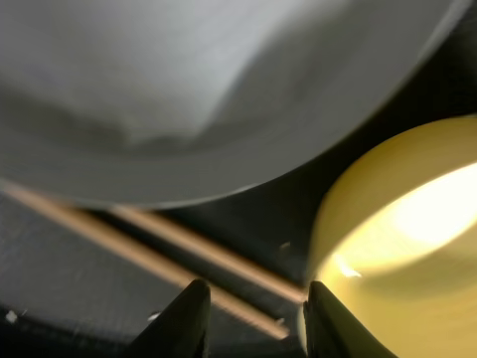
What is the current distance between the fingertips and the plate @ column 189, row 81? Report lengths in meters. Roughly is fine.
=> 0.07m
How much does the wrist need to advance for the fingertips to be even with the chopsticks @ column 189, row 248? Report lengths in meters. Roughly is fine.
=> 0.05m
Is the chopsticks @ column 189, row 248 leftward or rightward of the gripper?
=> Left
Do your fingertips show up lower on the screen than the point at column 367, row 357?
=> No
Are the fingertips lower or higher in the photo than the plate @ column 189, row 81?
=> Lower
